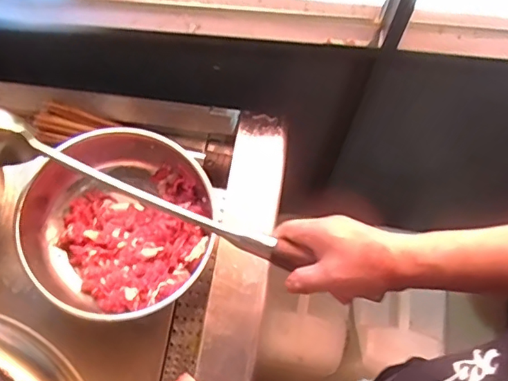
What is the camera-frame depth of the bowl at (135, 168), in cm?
76.8
